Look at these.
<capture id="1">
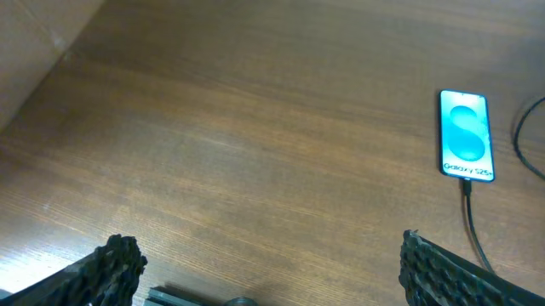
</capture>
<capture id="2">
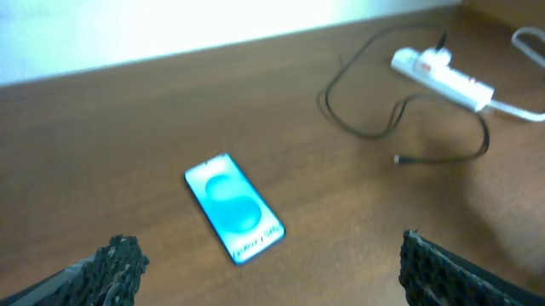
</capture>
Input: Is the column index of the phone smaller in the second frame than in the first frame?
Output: yes
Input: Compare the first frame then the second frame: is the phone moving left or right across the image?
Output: left
